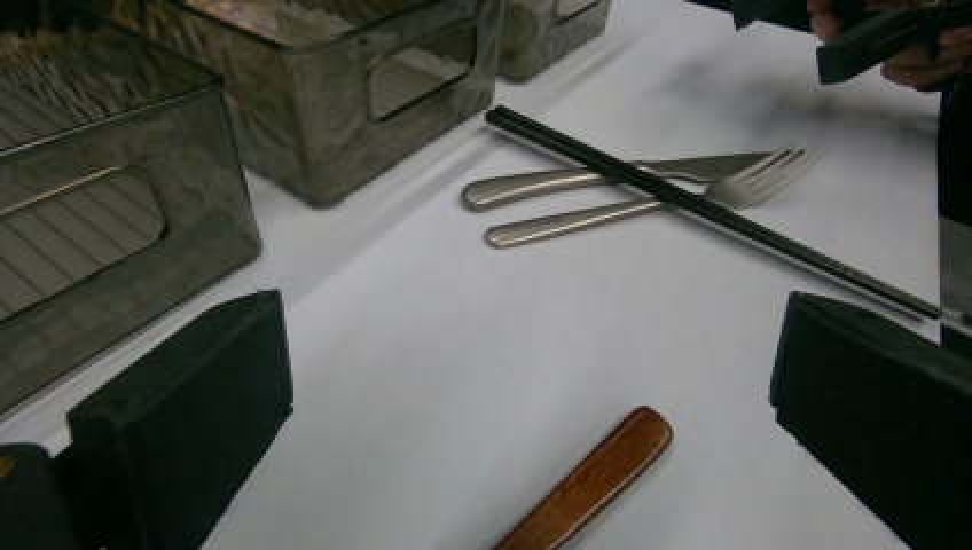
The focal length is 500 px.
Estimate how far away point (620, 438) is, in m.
0.165
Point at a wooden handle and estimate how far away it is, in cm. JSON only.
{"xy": [626, 452], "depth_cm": 16.2}
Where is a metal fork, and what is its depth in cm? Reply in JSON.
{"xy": [750, 186], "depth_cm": 28.3}
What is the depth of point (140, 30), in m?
0.234
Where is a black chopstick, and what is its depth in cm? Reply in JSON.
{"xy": [505, 118], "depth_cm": 29.1}
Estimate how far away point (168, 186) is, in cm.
16.4
